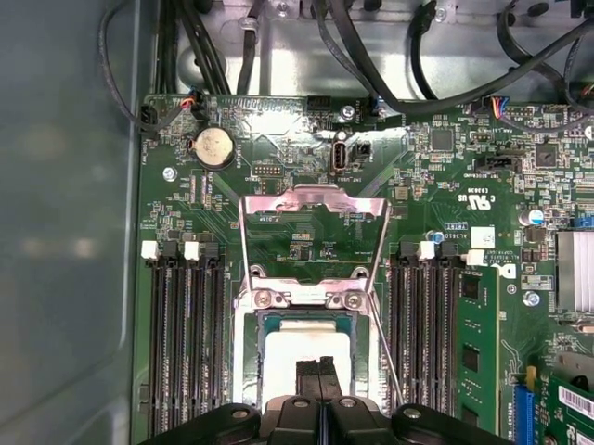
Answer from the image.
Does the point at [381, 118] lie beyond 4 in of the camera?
yes
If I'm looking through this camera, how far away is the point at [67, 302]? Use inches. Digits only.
5.4
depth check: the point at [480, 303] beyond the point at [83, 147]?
yes
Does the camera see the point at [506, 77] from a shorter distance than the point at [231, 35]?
yes
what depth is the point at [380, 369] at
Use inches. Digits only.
7.5
